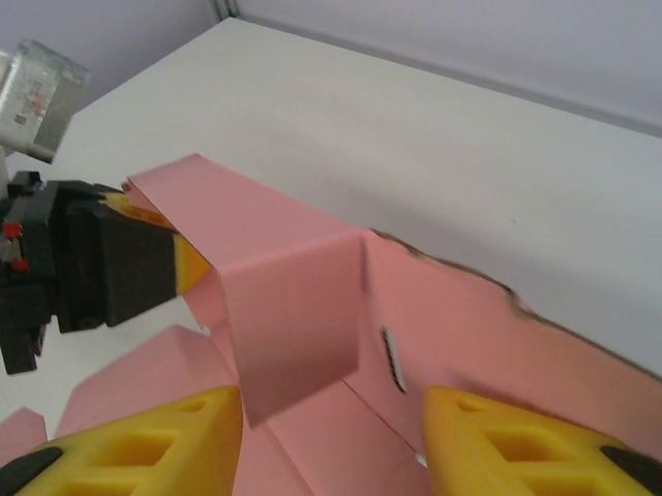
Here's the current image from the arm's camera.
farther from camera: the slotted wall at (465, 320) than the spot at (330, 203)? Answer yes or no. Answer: no
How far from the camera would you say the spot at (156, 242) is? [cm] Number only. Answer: 19.9
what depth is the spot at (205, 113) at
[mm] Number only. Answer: 538
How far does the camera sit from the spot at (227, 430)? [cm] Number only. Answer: 8.0
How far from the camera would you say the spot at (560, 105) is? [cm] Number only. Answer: 45.9
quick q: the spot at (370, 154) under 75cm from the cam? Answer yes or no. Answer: yes
